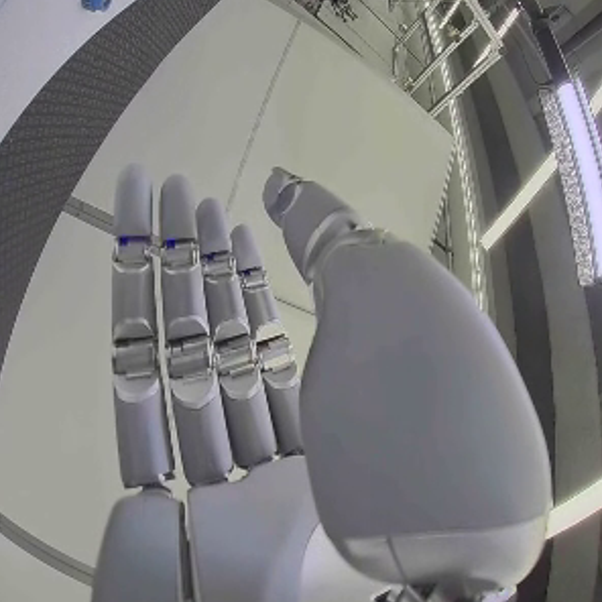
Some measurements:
**Question:** Looking at this photo, what's the depth of the spot at pixel (493, 173)?
**Answer:** It's roughly 226cm from the lens.

**Question:** Next: the spot at pixel (125, 104) or the spot at pixel (141, 29), which is closer to the camera?
**Answer:** The spot at pixel (141, 29) is nearer the lens.

**Question:** closer one? the spot at pixel (102, 320) / the spot at pixel (238, 13)
**Answer:** the spot at pixel (102, 320)

**Question:** The spot at pixel (505, 169) is how far from the camera?
**Answer:** It's about 215cm away.

